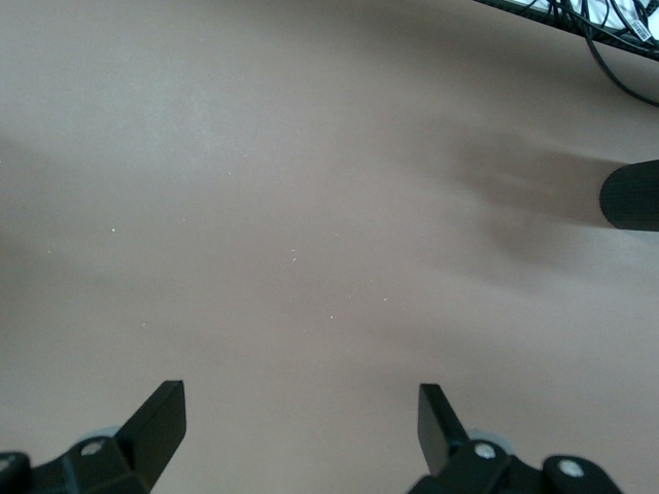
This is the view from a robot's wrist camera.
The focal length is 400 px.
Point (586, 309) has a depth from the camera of 60.0 cm.
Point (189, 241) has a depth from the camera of 59.1 cm.
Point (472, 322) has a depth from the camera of 60.1 cm.
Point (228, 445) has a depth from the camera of 62.0 cm.
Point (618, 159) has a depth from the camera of 58.0 cm.
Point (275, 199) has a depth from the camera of 58.5 cm.
